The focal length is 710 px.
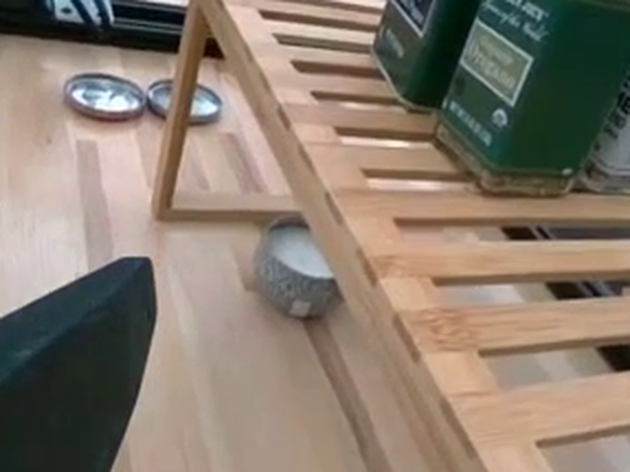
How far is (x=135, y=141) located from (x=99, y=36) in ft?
0.530

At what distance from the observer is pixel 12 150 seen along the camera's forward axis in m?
0.478

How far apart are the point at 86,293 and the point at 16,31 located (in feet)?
1.946

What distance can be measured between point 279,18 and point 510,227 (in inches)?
6.38

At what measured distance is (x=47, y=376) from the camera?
77 mm

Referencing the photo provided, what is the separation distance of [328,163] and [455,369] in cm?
8.9

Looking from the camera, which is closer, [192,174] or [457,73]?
[457,73]

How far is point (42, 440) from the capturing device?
0.078 metres

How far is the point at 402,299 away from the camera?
0.623 feet

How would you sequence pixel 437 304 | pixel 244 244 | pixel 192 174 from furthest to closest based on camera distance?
1. pixel 192 174
2. pixel 244 244
3. pixel 437 304

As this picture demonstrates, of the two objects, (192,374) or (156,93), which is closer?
(192,374)

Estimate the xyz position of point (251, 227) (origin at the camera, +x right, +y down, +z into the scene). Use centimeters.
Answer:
(-4.2, -0.7, 48.3)

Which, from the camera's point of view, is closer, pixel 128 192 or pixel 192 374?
pixel 192 374

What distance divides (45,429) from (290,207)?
0.430 meters

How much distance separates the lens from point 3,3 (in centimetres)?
60.3

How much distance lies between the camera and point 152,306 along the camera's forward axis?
11.1 cm

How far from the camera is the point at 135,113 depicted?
1.814 feet

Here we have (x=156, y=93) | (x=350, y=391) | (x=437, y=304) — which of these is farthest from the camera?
(x=156, y=93)

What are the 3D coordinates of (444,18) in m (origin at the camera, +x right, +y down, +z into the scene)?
(0.050, -0.084, 0.269)

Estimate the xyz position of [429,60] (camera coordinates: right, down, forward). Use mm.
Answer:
(46, -70, 279)

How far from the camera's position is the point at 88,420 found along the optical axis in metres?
0.089

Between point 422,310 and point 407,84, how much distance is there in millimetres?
130

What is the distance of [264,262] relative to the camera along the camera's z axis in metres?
0.423
